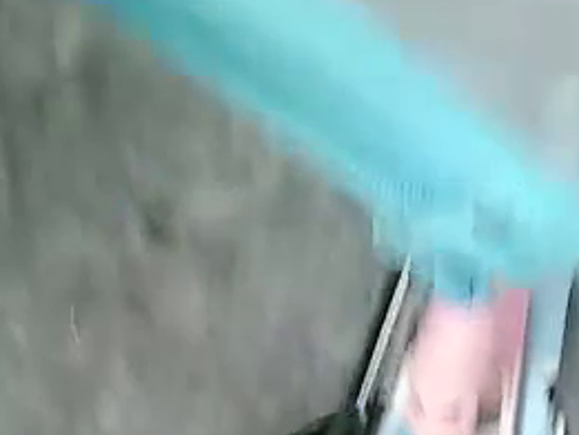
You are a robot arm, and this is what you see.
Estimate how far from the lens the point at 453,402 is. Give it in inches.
About 9.0 inches.
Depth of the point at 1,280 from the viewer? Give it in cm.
About 25.0 centimetres.
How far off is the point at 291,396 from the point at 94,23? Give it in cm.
About 9.8 centimetres.
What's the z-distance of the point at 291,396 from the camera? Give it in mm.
About 248 millimetres.
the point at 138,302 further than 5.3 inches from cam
Yes.
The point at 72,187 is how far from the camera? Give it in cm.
About 24.5 centimetres.
